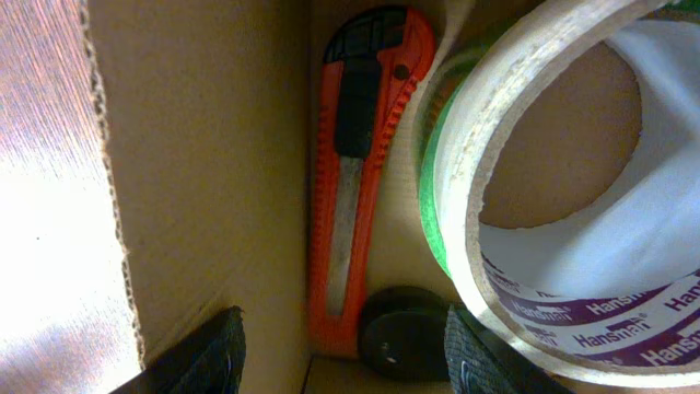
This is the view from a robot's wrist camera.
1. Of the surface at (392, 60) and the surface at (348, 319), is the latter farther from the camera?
Yes
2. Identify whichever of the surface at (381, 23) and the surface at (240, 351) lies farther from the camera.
The surface at (381, 23)
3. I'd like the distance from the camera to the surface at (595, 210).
About 13.7cm
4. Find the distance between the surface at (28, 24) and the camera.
About 14.0cm
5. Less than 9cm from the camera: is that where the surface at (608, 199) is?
No
